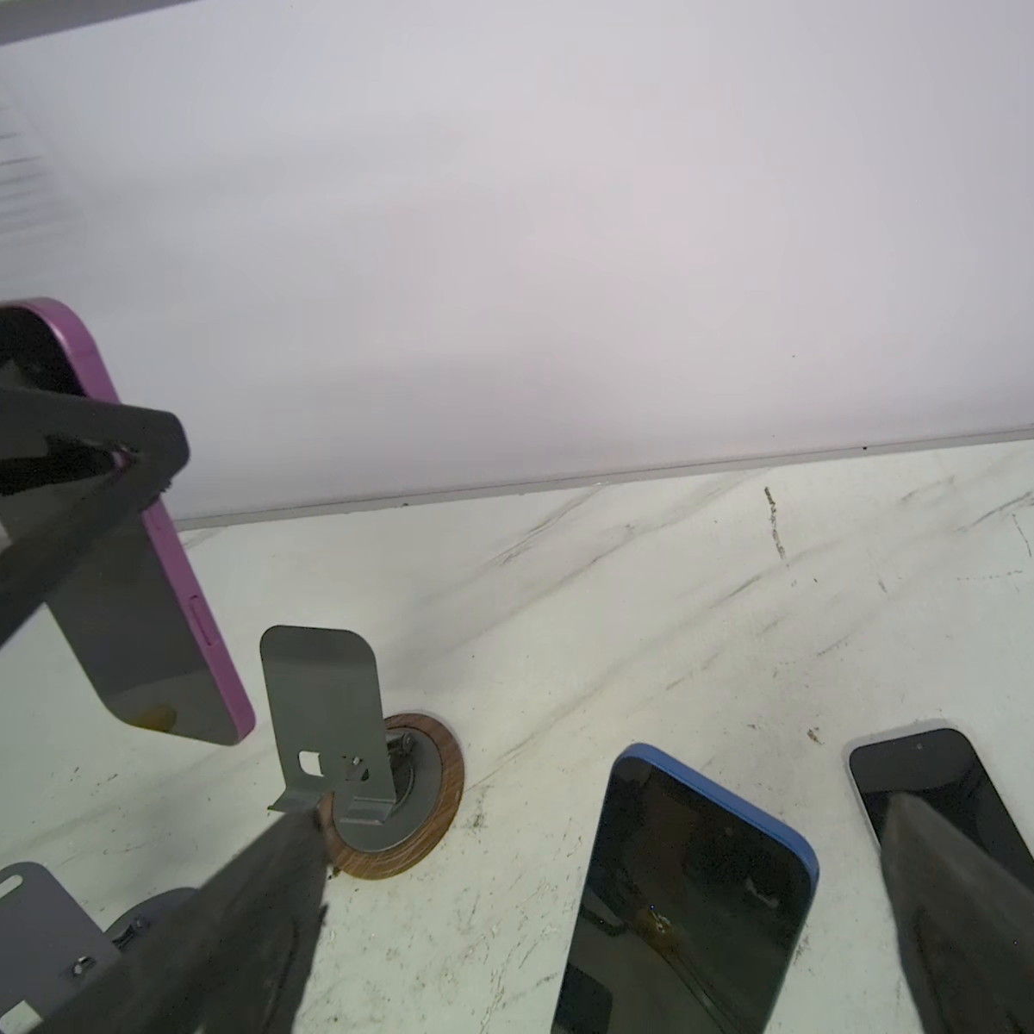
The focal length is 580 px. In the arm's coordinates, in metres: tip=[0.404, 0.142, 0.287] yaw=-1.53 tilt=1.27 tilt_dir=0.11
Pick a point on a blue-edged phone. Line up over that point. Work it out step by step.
Blue-edged phone: pixel (700, 881)
Going straight down, the gripper lands at: (680, 995)
Gap right in the image: about 0.012 m
Gap up in the image: about 0.024 m
Image right, in the arm's axes = (cos(yaw), sin(yaw)) = (cos(-1.53), sin(-1.53)) = (0.041, -0.999)
Image up, in the arm's axes = (-sin(yaw), cos(yaw)) = (0.999, 0.041)
Move = gap right * image right + gap up * image up = 0.012 * (0.041, -0.999) + 0.024 * (0.999, 0.041) = (0.024, -0.011) m
New position = tip + move = (0.404, 0.142) + (0.024, -0.011) = (0.428, 0.131) m
Length of the move = sqrt(0.024^2 + (-0.011)^2) = 0.026 m
Lined up before moving (within 0.02 m)? 0.026 >= 0.02, so no
